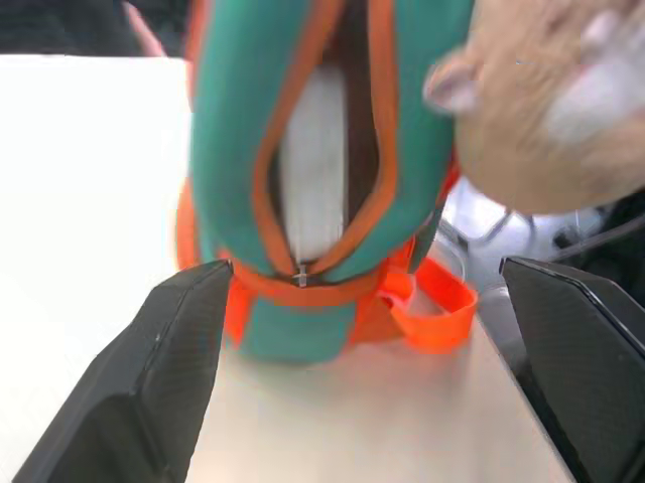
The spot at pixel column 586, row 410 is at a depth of 7.0 cm.
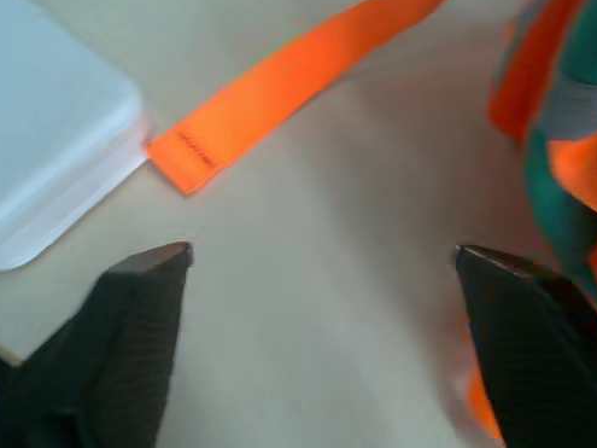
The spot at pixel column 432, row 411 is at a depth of 15.5 cm.
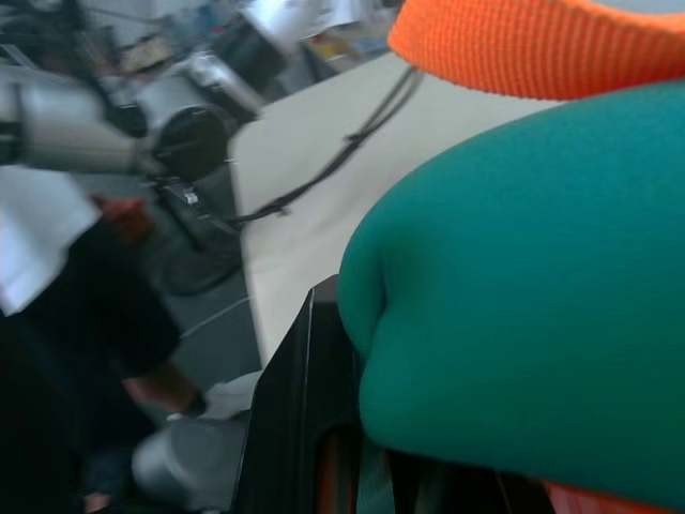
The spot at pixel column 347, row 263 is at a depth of 6.2 cm.
